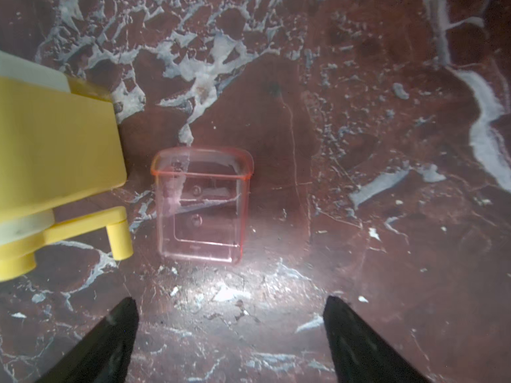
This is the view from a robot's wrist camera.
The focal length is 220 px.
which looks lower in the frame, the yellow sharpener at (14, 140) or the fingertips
The fingertips are lower in the frame.
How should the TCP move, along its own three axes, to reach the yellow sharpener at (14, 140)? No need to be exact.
It's 83 millimetres left, 63 millimetres up and 19 millimetres forward in the gripper's frame.
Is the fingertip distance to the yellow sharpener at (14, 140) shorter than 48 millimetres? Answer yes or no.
no
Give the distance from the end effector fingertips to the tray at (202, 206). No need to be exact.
I'd put it at 66 millimetres.
